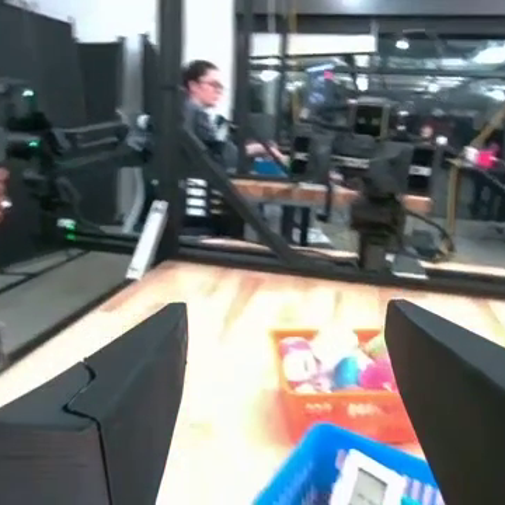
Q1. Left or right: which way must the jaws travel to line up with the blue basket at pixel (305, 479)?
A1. right

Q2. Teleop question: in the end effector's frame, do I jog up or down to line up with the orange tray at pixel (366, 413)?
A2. down

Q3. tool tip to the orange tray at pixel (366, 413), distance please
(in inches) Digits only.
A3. 11.5

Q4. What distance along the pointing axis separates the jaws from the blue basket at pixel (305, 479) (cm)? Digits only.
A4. 13.1

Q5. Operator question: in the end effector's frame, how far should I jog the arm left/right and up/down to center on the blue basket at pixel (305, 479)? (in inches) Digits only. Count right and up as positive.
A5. (0.9, -7.5)

